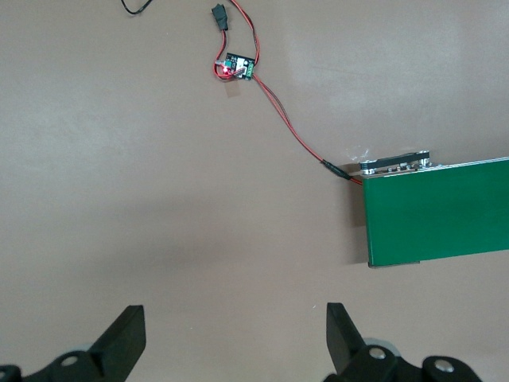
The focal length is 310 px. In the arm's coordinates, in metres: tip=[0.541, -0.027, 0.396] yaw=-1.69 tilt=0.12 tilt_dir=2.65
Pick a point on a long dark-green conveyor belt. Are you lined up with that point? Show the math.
Long dark-green conveyor belt: at (437, 211)
Spot straight below the gripper: (260, 184)
Gap right in the picture ≈ 0.285 m
Gap up in the picture ≈ -0.036 m
Picture right, in the arm's axes = (cos(yaw), sin(yaw)) = (cos(-1.69), sin(-1.69)) = (-0.119, -0.993)
Picture up, in the arm's axes = (-sin(yaw), cos(yaw)) = (0.993, -0.119)
Move = gap right * picture right + gap up * picture up = 0.285 * (-0.119, -0.993) + (-0.036) * (0.993, -0.119) = (-0.070, -0.279) m
Target = tip + move = (0.541, -0.027) + (-0.070, -0.279) = (0.471, -0.306) m
Distance to move = sqrt((-0.070)^2 + (-0.279)^2) = 0.288 m
Lined up (within 0.02 m)? 0.288 >= 0.02, so no
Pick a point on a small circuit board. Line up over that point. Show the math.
Small circuit board: at (237, 68)
Spot straight below the gripper: (260, 184)
Gap right in the picture ≈ -0.034 m
Gap up in the picture ≈ 0.200 m
Picture right, in the arm's axes = (cos(yaw), sin(yaw)) = (cos(-1.69), sin(-1.69)) = (-0.119, -0.993)
Picture up, in the arm's axes = (-sin(yaw), cos(yaw)) = (0.993, -0.119)
Move = gap right * picture right + gap up * picture up = -0.034 * (-0.119, -0.993) + 0.200 * (0.993, -0.119) = (0.203, 0.010) m
Target = tip + move = (0.541, -0.027) + (0.203, 0.010) = (0.744, -0.017) m
Distance to move = sqrt(0.203^2 + 0.010^2) = 0.203 m
Lined up before the move (within 0.02 m)? 0.203 >= 0.02, so no
